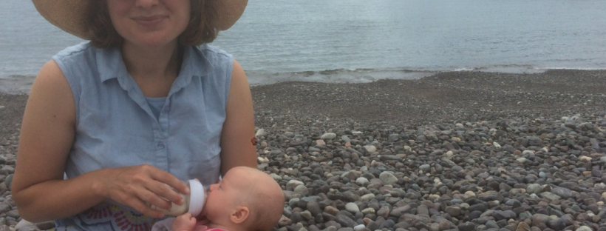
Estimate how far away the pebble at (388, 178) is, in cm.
377.3
